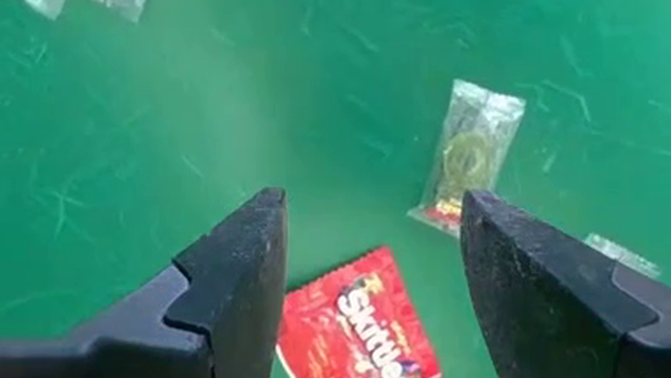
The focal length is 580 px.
how far forward must the claw go to be level with the red candy pack located at x=355, y=347
A: 24.1 centimetres
B: 43.3 centimetres
C: 7.5 centimetres
D: 13.5 centimetres
D
In the image, to point at the red candy pack located at x=355, y=347, up or down for the end effector?
A: down
B: up
A
